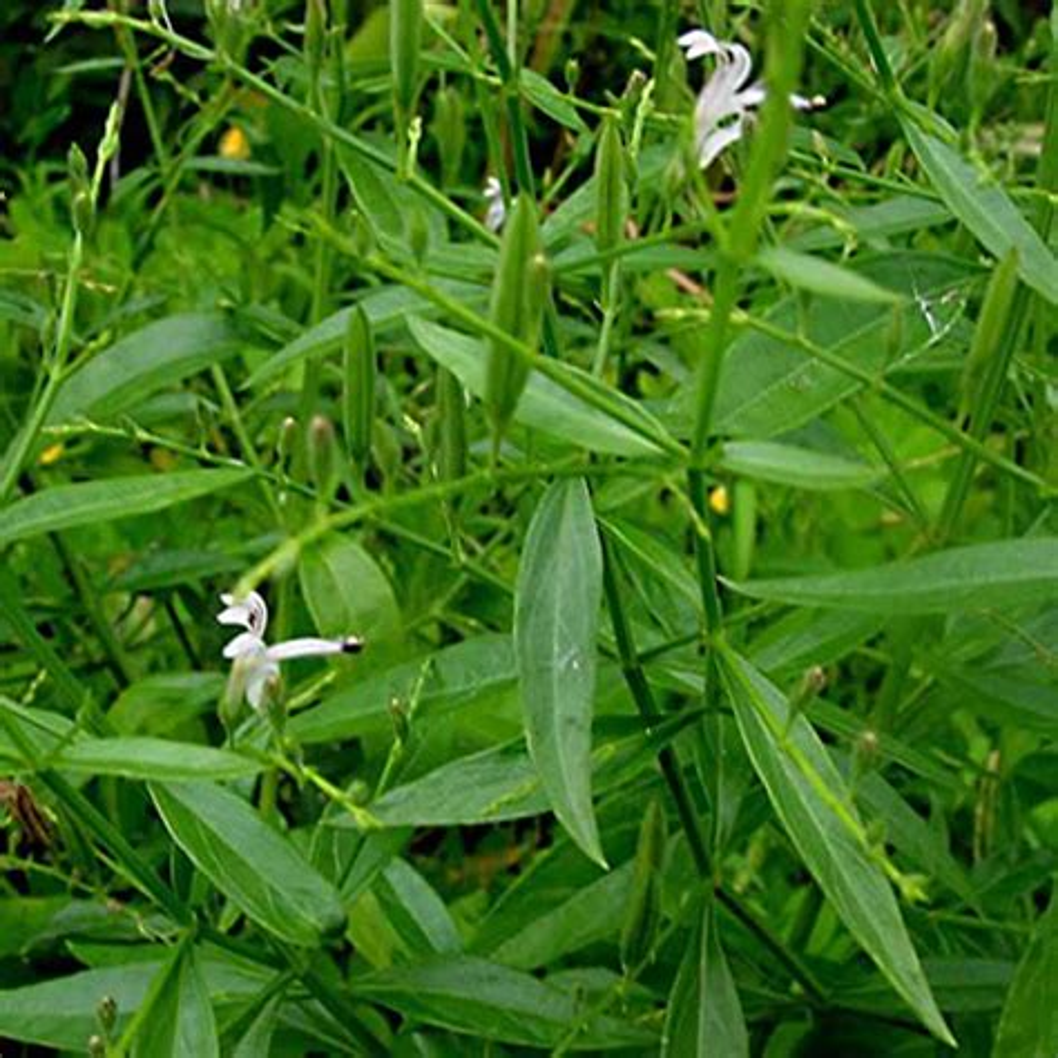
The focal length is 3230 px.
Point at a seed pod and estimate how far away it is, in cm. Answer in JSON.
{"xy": [514, 311], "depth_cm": 26.0}
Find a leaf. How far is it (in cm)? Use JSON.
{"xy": [826, 829], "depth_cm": 28.3}
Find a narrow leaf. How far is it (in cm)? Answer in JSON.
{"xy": [563, 650], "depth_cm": 27.8}
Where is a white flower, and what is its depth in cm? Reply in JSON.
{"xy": [726, 94], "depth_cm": 28.0}
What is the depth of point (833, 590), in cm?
27.7
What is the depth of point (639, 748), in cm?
30.7
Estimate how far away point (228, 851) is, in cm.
30.8
